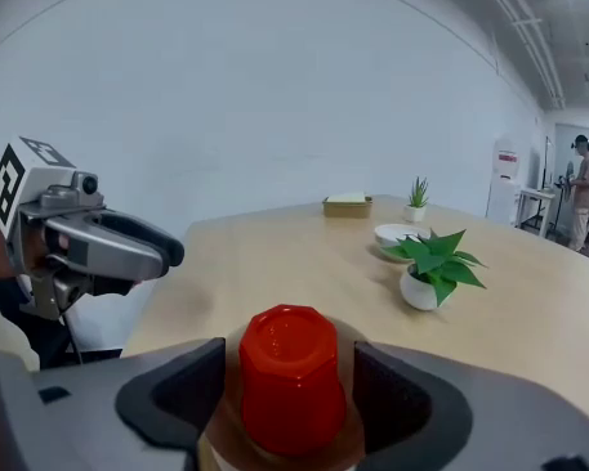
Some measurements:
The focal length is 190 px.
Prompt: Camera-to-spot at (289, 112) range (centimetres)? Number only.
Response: 80.9

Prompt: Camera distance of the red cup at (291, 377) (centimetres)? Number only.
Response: 6.4

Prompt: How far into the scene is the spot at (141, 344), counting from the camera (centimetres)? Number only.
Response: 17.8

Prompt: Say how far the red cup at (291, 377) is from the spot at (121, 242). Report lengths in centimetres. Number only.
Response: 13.6

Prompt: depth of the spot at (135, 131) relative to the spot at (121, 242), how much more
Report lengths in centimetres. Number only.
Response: 50.3

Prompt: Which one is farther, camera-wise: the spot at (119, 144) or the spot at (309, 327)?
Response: spot at (119, 144)

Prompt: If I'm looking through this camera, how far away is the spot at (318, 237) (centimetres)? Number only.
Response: 47.8

